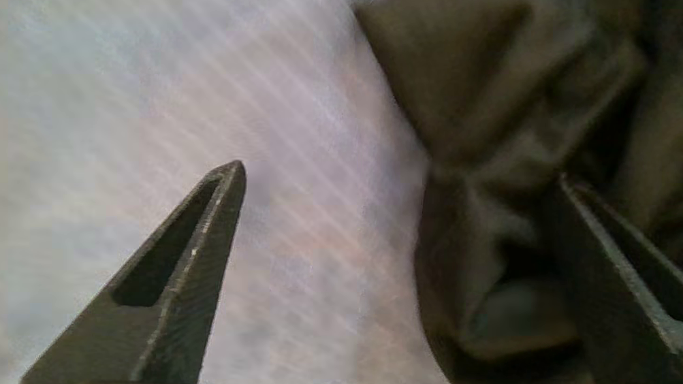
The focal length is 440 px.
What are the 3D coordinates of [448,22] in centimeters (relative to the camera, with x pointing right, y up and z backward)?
(2.1, 3.3, -8.6)

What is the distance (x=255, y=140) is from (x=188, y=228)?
0.193 feet

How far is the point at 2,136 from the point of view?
139 millimetres

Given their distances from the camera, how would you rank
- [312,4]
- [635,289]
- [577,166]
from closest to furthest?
[635,289]
[577,166]
[312,4]

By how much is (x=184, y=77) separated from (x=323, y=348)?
91mm

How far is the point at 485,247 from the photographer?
0.086m

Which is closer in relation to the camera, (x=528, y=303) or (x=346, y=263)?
(x=528, y=303)

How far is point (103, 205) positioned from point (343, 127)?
0.076 meters

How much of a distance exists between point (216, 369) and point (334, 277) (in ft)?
0.156

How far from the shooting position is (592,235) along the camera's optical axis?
7.1cm

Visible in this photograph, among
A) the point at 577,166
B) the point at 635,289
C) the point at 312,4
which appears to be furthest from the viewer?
the point at 312,4

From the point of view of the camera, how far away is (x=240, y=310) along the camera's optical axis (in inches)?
5.38

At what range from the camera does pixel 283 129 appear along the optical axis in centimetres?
12.9

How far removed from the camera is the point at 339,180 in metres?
0.131

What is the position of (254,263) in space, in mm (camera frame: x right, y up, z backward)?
(-26, -22, -134)

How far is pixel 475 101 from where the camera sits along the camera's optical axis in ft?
0.291

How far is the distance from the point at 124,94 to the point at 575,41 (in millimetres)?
118

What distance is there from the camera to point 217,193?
0.265 ft

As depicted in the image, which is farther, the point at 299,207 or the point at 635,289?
the point at 299,207

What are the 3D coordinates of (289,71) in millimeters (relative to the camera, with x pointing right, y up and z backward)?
(-15, 34, -127)

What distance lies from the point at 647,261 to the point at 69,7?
0.512 feet

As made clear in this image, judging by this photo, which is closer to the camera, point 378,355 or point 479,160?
point 479,160

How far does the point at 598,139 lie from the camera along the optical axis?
0.084m
